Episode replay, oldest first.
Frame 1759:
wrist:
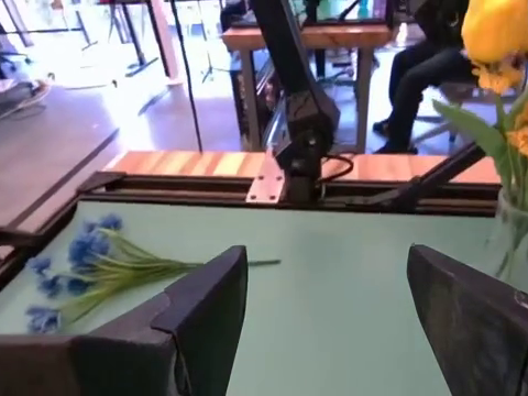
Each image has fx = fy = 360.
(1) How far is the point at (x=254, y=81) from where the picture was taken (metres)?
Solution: Around 1.74 metres.
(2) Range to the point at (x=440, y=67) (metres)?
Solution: Around 1.71 metres.
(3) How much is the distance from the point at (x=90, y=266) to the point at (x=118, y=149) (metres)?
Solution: Around 2.34 metres.
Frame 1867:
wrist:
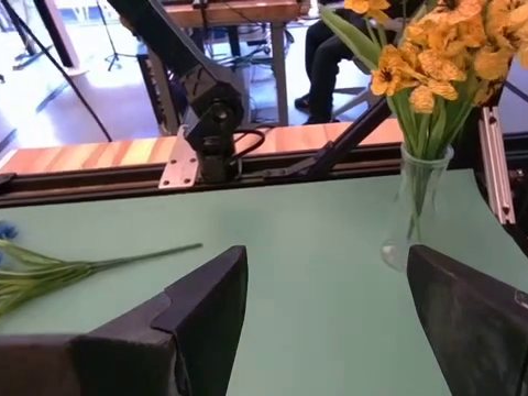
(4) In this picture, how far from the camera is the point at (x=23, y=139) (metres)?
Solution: Around 2.51 metres.
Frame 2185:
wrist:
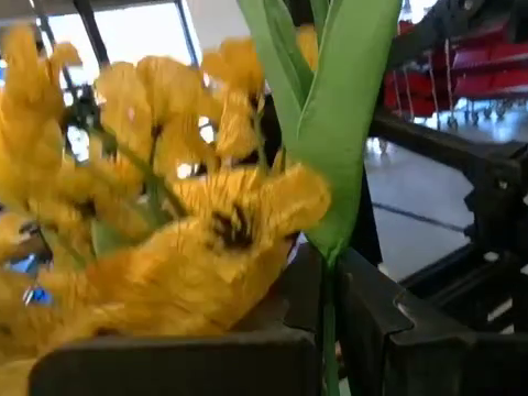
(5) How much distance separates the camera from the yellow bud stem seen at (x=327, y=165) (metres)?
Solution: Around 0.10 metres.
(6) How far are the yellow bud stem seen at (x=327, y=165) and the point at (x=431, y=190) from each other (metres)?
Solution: Around 2.97 metres.
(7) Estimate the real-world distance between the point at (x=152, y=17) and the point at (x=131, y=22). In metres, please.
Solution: Around 0.22 metres.
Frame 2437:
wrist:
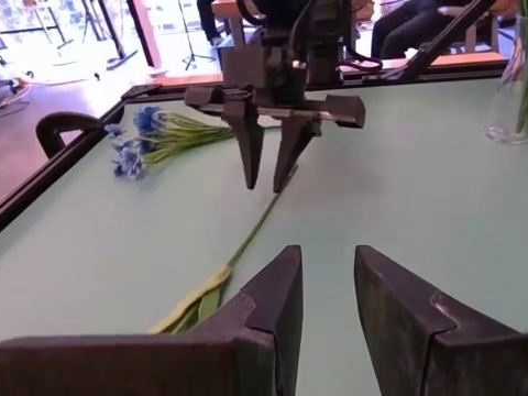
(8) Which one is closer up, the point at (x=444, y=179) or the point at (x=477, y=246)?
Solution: The point at (x=477, y=246).
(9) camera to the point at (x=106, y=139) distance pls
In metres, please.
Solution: Around 0.59 metres.
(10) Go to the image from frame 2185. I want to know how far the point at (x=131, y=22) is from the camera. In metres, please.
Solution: Around 3.94 metres.
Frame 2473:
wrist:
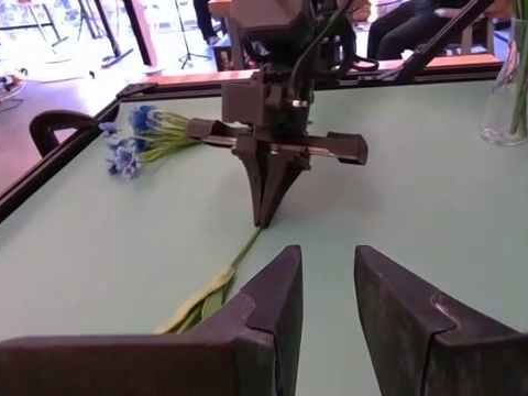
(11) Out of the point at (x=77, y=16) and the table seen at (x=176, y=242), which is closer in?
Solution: The table seen at (x=176, y=242).
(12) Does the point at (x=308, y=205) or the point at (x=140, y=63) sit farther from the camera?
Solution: The point at (x=140, y=63).
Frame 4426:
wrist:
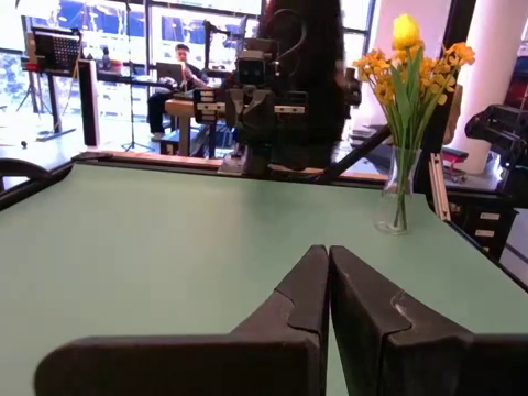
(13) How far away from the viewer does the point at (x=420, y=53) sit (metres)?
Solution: Around 0.49 metres.
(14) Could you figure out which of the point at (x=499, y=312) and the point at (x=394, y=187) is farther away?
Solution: The point at (x=394, y=187).
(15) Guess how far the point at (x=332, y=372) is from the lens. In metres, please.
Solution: Around 0.30 metres.
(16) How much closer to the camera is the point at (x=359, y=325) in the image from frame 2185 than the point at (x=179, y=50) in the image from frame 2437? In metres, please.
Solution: 3.97 metres.
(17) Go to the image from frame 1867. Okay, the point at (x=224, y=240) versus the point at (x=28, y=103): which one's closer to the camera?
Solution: The point at (x=224, y=240).
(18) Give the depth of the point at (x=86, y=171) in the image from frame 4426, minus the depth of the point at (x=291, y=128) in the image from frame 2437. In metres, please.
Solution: 0.39 metres.
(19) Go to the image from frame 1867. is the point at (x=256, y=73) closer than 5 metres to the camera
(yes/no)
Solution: Yes.
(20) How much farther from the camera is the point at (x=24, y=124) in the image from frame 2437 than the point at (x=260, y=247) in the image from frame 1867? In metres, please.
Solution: 2.61 metres.
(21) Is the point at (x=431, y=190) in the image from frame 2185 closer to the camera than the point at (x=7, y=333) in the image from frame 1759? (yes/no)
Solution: No.
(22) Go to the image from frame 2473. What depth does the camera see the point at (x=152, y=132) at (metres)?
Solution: Around 0.53 metres.
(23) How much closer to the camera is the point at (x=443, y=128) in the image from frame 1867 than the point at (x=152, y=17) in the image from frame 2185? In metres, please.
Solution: 3.71 metres.
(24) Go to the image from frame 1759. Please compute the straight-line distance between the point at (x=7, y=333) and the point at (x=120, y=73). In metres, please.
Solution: Around 4.00 metres.
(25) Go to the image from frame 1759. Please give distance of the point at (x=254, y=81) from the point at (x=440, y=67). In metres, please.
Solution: Around 0.93 metres.
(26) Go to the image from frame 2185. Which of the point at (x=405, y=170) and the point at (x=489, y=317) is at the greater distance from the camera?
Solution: The point at (x=405, y=170).
